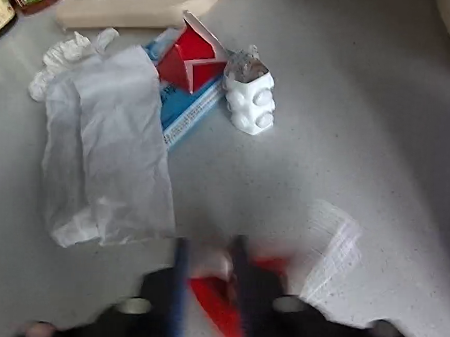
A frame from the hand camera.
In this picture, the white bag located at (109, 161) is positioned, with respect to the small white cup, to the left.
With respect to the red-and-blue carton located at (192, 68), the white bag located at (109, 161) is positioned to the left in the frame.
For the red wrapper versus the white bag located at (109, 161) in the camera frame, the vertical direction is down.
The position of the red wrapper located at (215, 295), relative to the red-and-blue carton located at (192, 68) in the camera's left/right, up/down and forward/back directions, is 0.011 m right, 0.101 m down and 0.064 m back.
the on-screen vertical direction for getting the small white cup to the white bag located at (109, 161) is down
